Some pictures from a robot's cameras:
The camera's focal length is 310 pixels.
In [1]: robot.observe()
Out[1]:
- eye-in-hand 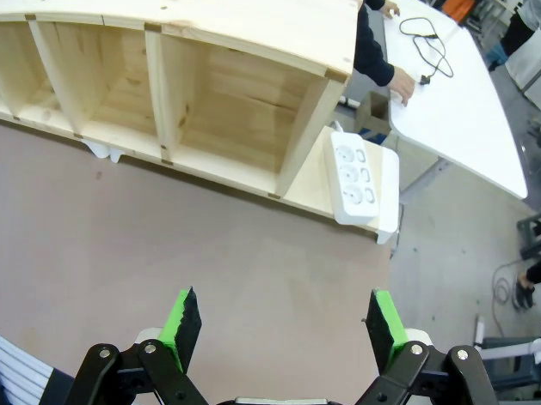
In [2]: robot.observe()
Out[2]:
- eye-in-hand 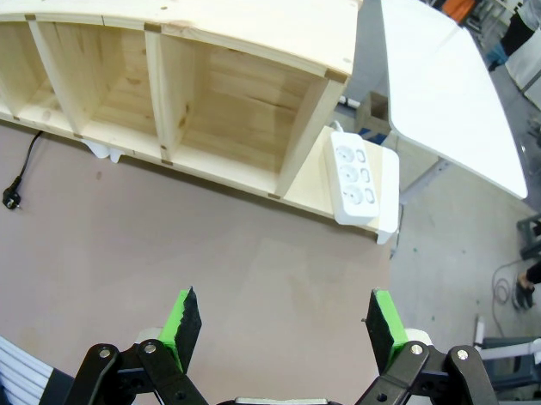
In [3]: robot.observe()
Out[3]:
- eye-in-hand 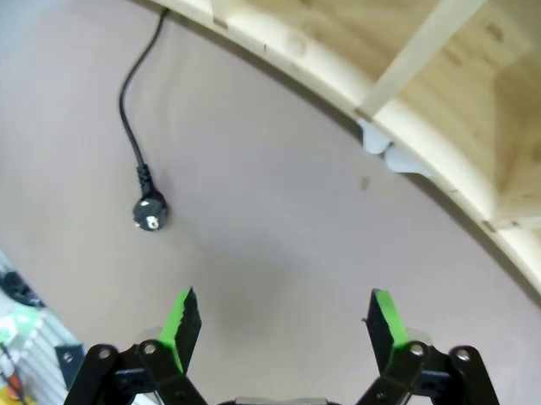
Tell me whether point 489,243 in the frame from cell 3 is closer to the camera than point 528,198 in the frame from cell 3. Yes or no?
No.
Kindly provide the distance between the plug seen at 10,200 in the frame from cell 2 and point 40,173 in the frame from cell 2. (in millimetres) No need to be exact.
85 millimetres.
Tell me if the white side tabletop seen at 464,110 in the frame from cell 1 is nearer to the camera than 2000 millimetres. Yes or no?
Yes.
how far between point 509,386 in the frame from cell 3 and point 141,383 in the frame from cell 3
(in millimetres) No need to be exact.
540 millimetres.
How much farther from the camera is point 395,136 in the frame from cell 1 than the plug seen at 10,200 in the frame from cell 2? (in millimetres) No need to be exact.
1599 millimetres.
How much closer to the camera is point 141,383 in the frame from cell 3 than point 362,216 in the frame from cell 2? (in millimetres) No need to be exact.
422 millimetres.
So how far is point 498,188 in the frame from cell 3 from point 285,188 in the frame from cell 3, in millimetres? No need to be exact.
249 millimetres.
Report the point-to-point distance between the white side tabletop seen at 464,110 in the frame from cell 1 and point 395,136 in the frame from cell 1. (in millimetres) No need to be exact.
1160 millimetres.
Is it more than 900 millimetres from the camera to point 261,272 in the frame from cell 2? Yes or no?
No.
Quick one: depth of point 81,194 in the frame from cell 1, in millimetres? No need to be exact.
509 millimetres.
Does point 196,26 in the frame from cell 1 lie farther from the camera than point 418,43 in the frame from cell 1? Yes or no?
No.
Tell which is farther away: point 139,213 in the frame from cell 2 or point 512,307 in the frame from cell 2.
Point 512,307 in the frame from cell 2.
